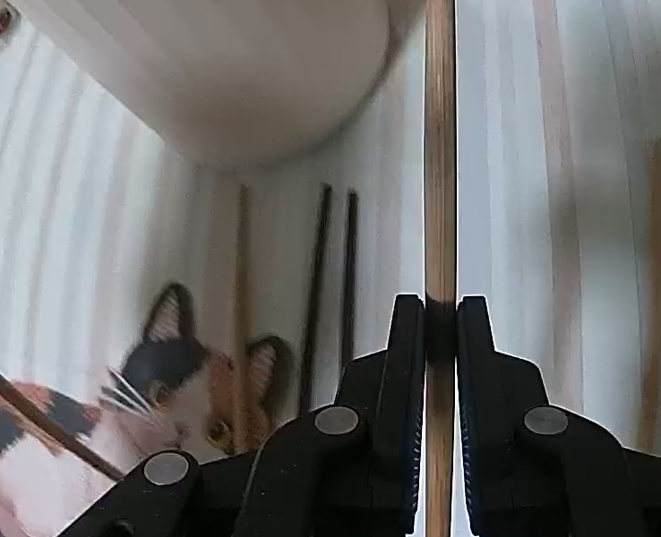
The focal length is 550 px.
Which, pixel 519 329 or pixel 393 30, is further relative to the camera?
pixel 393 30

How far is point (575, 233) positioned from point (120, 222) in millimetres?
260

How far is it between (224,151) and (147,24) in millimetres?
104

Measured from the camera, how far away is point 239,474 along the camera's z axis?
79mm

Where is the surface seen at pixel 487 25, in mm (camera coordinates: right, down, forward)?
(84, -133, 272)

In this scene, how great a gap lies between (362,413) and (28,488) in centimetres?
34.4

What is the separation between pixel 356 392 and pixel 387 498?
24mm

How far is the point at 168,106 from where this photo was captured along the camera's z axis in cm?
23.2

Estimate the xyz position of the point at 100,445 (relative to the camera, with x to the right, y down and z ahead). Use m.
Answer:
(-0.142, 0.110, 0.303)

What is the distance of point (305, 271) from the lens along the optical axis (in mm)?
279

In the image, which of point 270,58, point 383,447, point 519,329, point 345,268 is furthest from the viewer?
point 345,268

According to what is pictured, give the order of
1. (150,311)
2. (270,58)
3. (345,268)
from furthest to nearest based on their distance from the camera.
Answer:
1. (150,311)
2. (345,268)
3. (270,58)

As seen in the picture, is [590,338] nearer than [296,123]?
Yes

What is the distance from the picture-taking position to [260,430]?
27.2cm

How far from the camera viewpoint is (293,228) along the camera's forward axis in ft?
0.937

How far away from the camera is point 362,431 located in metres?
0.081

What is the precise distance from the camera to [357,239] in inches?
10.75

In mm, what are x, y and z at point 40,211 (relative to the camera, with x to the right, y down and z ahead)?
(-207, -30, 351)

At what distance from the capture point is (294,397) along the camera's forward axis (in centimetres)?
26.9

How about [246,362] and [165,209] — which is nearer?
[246,362]

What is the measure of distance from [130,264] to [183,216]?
1.80 inches

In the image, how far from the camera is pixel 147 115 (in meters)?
0.245

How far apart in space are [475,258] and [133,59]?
0.175m
